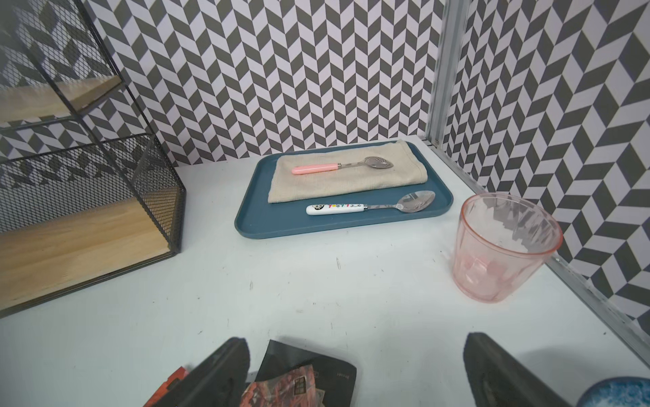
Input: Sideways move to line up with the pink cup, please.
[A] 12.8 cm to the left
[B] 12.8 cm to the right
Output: B
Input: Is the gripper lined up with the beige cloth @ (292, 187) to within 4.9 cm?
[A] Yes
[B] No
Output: B
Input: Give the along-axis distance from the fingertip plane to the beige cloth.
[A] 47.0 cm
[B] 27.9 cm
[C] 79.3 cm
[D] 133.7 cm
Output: B
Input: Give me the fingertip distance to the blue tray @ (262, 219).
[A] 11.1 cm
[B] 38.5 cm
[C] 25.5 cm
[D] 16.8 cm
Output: C
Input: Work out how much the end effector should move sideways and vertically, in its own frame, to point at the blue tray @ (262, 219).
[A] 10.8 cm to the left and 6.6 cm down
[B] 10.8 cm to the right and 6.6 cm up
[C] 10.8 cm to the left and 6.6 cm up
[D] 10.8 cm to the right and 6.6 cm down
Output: A
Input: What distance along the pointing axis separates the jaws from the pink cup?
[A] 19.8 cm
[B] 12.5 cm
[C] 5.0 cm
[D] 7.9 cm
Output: D
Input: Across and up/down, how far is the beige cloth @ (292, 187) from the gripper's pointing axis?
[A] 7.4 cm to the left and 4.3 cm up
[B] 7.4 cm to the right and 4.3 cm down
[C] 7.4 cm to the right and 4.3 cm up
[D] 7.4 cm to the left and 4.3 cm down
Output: D
